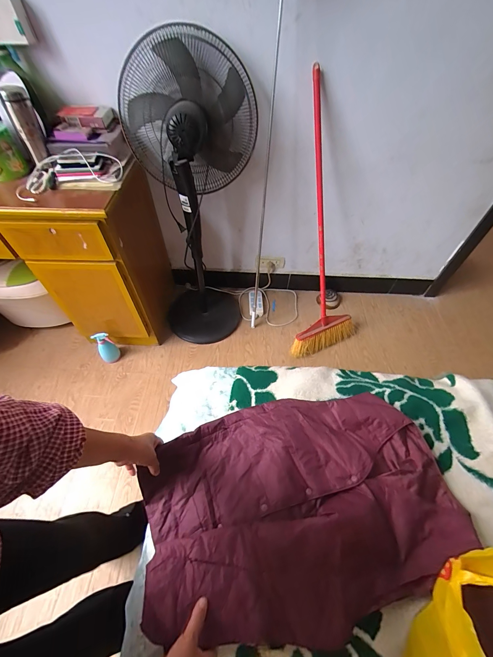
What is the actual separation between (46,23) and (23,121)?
28.9cm

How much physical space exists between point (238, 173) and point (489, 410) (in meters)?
1.076

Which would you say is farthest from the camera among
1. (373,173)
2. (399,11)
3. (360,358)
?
(360,358)

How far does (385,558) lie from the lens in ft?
1.653

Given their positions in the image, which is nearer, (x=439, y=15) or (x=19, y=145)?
(x=439, y=15)

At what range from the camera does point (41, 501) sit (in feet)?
3.209

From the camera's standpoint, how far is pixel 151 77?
3.307ft

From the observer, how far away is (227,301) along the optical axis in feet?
5.078

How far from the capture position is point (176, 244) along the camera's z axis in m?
1.467

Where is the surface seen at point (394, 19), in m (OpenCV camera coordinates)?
(0.418, -0.876, 0.797)

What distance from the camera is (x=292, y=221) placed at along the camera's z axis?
1.362 meters

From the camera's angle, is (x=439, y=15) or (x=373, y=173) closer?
(x=439, y=15)

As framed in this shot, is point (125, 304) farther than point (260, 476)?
Yes

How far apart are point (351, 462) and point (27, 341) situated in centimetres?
161.0

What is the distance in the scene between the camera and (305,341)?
4.535 feet

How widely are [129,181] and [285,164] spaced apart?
0.598 metres

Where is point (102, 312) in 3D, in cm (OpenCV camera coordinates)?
(-62.4, -7.0, 122.1)

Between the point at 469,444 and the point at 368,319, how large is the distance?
98.4 centimetres

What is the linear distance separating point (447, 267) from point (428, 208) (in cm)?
41.5

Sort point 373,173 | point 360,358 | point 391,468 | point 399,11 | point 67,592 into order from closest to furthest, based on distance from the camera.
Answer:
point 391,468
point 399,11
point 67,592
point 373,173
point 360,358

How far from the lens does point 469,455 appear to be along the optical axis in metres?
0.646

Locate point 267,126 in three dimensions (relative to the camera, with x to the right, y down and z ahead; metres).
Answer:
(0.072, -0.688, 0.956)

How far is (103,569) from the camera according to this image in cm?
93.4
